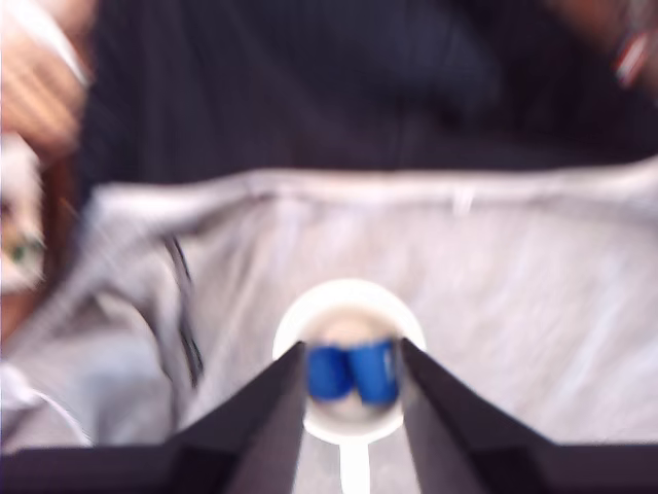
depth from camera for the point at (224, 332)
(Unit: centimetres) About 29.1 centimetres from the camera.
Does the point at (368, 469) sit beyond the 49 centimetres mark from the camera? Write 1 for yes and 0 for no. 0
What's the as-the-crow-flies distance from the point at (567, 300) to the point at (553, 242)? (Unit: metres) approx 0.037 metres
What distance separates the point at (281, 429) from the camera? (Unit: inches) The camera is 4.0 inches from the point at (281, 429).
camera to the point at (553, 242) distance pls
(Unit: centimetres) The camera is 30.3 centimetres from the point at (553, 242).
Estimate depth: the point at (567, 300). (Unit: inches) Its depth is about 11.7 inches.
